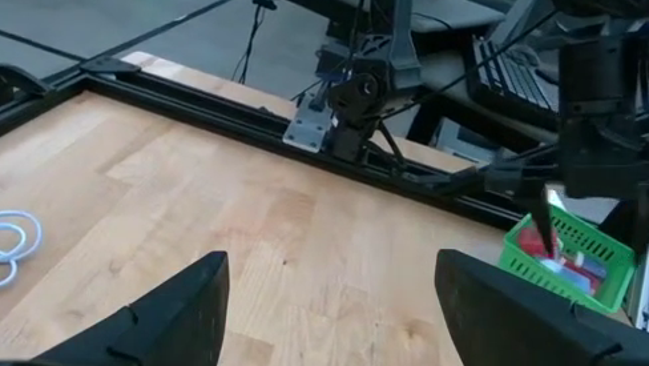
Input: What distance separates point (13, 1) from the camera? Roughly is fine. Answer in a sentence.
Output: Seen from the camera, point (13, 1) lies at a depth of 2991 millimeters.
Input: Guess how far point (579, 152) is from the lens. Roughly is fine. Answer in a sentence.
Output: The image puts point (579, 152) at a depth of 372 millimeters.
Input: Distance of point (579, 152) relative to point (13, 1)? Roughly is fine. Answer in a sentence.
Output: The estimated distance from point (579, 152) to point (13, 1) is 3848 millimeters.
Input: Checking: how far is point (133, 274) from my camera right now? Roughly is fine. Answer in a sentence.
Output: Measured from the camera, point (133, 274) is 348 millimeters away.
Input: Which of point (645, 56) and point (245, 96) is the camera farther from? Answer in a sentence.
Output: Of point (645, 56) and point (245, 96), the more remote from the camera is point (245, 96).
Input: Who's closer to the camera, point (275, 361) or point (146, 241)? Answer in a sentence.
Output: The nearer to the camera, of point (275, 361) and point (146, 241), is point (275, 361).
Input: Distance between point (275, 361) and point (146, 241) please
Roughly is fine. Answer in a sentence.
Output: The Euclidean distance from point (275, 361) to point (146, 241) measures 161 millimeters.
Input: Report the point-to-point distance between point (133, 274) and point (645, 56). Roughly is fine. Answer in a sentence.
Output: Measured point to point, point (133, 274) and point (645, 56) are 445 millimeters apart.
